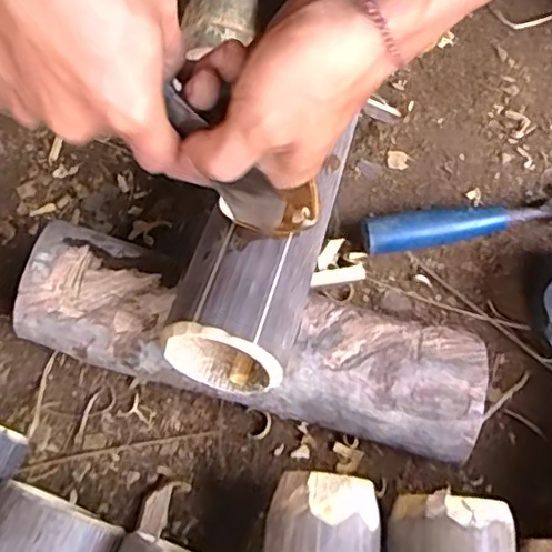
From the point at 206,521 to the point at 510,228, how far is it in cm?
27.8

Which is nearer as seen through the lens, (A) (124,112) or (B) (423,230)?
(A) (124,112)

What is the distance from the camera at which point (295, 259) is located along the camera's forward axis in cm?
34.2

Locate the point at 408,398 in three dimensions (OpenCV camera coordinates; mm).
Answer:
(72, 63, 368)

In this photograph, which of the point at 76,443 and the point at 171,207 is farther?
the point at 171,207

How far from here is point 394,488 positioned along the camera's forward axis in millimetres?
403

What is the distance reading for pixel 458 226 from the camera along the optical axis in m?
0.445

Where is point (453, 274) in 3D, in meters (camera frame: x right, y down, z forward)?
(0.124, -0.005, 0.455)

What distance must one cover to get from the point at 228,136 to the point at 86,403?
226 millimetres

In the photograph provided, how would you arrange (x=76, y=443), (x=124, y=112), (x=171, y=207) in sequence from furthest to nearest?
(x=171, y=207) → (x=76, y=443) → (x=124, y=112)

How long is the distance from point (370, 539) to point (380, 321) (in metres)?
0.114

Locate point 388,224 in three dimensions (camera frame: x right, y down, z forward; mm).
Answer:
(76, -38, 437)

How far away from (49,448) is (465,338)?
25.4cm

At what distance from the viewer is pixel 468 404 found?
0.369 metres

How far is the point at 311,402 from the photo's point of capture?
14.84 inches

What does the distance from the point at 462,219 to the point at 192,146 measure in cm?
23.6

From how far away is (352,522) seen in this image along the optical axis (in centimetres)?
32.7

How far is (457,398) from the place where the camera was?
369 millimetres

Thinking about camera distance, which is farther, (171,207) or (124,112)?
(171,207)

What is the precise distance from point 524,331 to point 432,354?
0.092 m

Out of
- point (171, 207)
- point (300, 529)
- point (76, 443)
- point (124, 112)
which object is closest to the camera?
point (124, 112)

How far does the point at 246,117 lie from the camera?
0.817 ft

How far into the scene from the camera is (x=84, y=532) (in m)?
0.324
